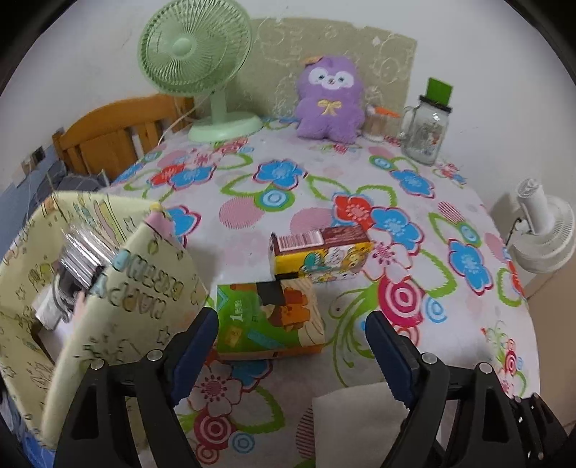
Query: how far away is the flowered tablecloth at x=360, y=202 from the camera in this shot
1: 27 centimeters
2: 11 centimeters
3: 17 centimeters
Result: 1
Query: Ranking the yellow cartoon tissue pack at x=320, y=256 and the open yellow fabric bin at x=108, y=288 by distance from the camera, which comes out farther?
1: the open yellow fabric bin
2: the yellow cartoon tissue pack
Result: 2
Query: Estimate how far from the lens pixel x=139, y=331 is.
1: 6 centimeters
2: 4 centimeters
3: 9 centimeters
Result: 3
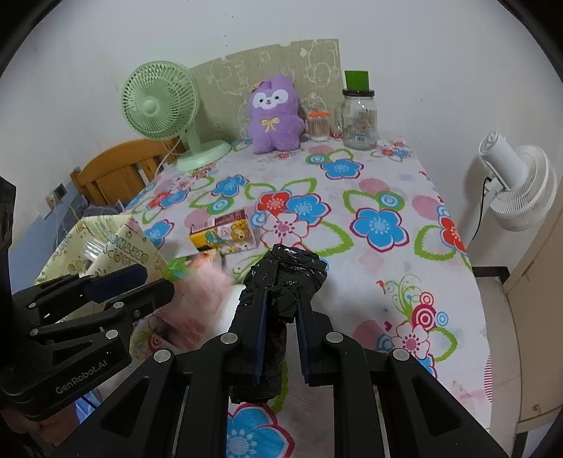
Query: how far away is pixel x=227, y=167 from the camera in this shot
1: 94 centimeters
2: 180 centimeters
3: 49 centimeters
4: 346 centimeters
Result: 3
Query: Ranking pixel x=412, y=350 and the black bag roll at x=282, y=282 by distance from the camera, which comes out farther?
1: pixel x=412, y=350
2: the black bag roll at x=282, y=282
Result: 1
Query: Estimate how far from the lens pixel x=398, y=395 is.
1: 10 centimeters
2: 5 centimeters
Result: 2
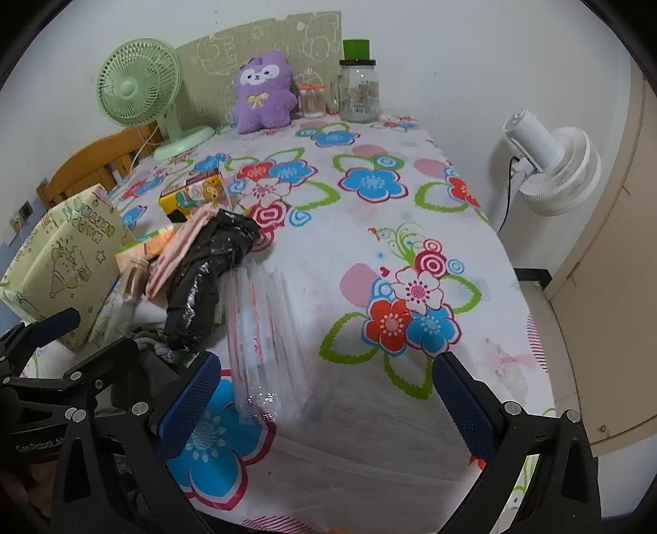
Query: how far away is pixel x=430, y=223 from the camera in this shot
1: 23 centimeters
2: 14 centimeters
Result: 1
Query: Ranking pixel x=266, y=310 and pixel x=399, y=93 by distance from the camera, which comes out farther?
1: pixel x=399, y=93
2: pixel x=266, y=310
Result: 1
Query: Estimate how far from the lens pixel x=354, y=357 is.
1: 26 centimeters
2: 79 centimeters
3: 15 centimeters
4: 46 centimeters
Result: 3
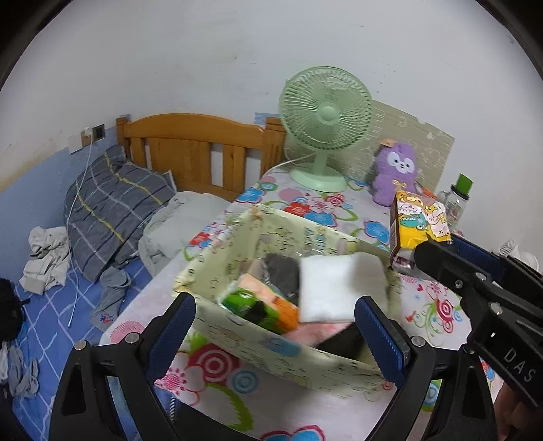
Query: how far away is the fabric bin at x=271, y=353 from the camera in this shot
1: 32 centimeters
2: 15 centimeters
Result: 2
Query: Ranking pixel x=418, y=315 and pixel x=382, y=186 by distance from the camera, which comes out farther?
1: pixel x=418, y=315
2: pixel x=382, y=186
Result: 2
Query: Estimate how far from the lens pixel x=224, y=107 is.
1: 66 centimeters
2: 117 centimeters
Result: 1
